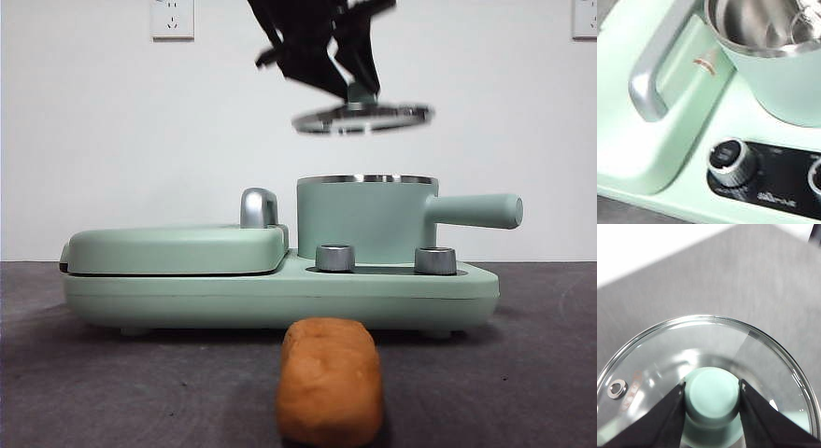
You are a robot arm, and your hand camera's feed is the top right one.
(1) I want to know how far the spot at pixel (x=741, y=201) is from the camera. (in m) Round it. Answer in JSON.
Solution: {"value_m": 0.38}
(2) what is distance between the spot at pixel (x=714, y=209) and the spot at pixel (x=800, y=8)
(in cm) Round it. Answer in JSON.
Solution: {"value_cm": 16}
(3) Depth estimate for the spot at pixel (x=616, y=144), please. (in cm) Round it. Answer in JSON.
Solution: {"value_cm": 43}
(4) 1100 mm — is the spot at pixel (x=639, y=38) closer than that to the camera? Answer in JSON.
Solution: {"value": true}
